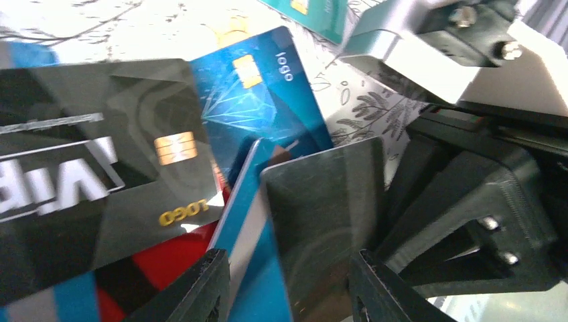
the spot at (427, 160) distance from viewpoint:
129 millimetres
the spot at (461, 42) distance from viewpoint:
83 millimetres
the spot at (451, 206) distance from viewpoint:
106 millimetres
